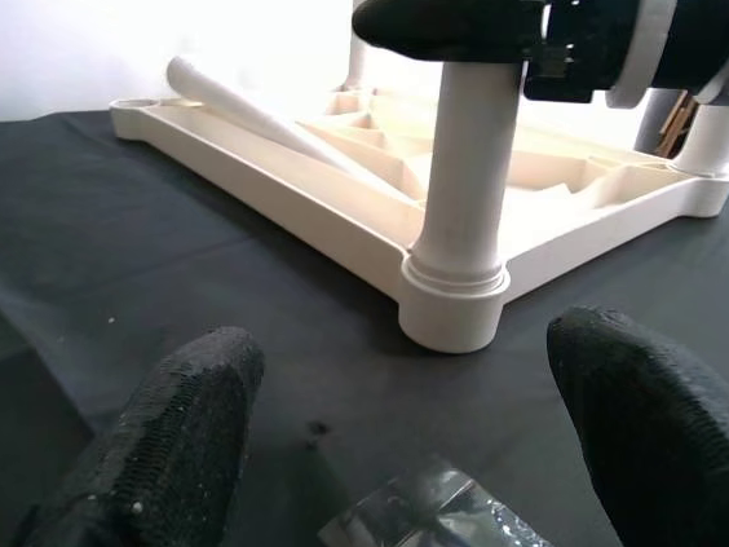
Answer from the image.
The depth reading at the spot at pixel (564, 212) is 421 millimeters.
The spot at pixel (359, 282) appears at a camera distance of 324 millimeters.
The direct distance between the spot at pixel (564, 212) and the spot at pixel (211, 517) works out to 401 millimeters.
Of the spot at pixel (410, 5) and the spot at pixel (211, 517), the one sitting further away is the spot at pixel (410, 5).
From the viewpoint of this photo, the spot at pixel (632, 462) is 74 millimeters away.
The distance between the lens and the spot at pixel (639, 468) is 72 millimeters.
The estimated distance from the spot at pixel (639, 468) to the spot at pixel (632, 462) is 2 millimeters.
